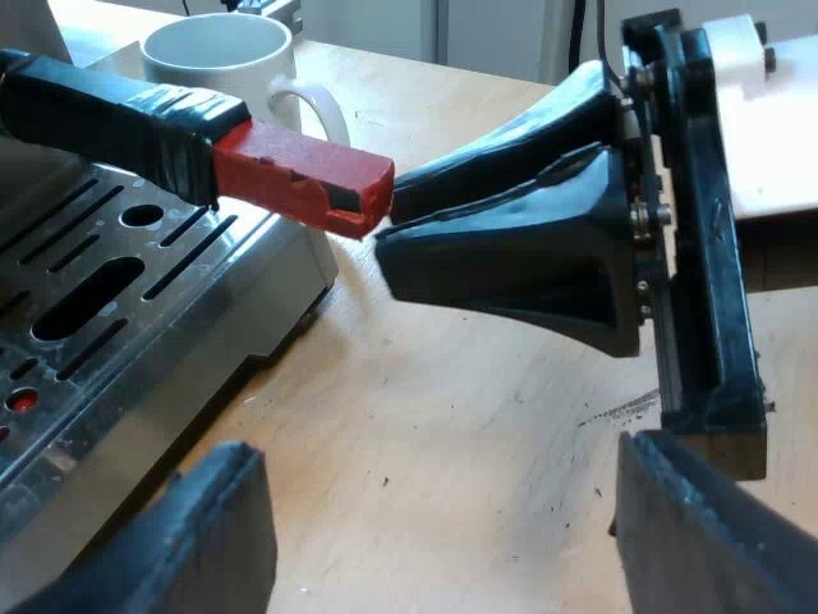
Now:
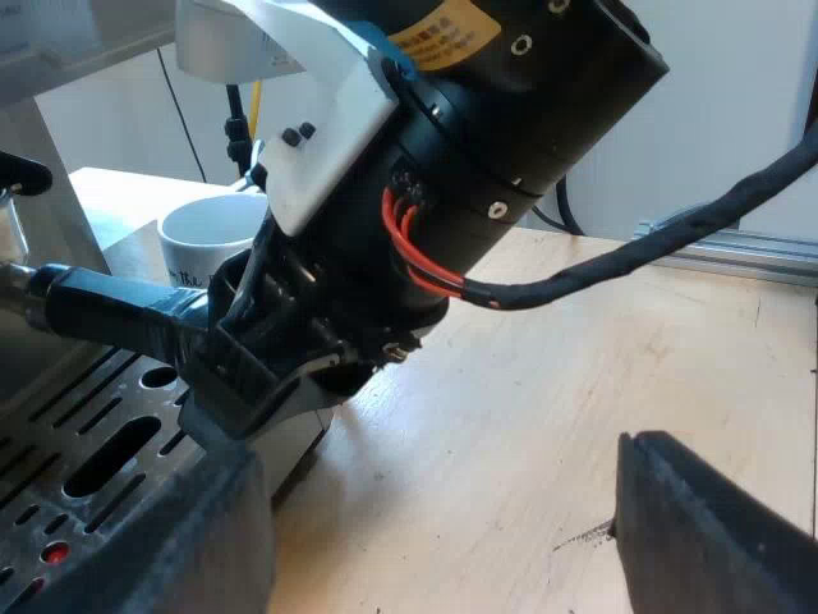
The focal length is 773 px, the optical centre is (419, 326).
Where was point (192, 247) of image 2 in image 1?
[181, 69]
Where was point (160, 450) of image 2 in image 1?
[143, 295]
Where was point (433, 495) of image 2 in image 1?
[447, 363]
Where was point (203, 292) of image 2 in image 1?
[191, 91]
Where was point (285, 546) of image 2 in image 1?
[283, 409]
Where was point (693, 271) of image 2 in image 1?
hidden
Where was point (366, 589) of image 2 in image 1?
[372, 457]
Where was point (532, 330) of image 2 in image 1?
hidden
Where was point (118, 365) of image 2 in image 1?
[94, 200]
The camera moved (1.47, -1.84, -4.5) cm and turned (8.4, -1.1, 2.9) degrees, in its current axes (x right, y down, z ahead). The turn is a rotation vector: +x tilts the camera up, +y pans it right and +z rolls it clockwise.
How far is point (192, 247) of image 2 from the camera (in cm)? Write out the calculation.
Same point in image 1: (181, 69)
Lens distortion: small
Without the rotation = (181, 69) rotated by (-8.4, 1.1, -2.9) degrees = (196, 202)
Disparity in y = 202 - 247 = -45 px
Pixels from centre = 202 - 326 = -124 px
Depth = (focal length × move down - pixels from centre × move ahead) / disparity = (773 × (-1.84) - (-124) × (-4.5)) / (-45) = (-1422.32 - 558) / (-45) = -1980.32 / (-45) = 44.0 cm
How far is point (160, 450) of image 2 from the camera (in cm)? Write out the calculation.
Same point in image 1: (143, 295)
Lens distortion: small
Without the rotation = (143, 295) rotated by (-8.4, 1.1, -2.9) degrees = (160, 422)
Disparity in y = 422 - 450 = -28 px
Pixels from centre = 422 - 326 = 96 px
Depth = (focal length × move down - pixels from centre × move ahead) / disparity = (773 × (-1.84) - 96 × (-4.5)) / (-28) = (-1422.32 - (-432)) / (-28) = -990.32 / (-28) = 35.4 cm
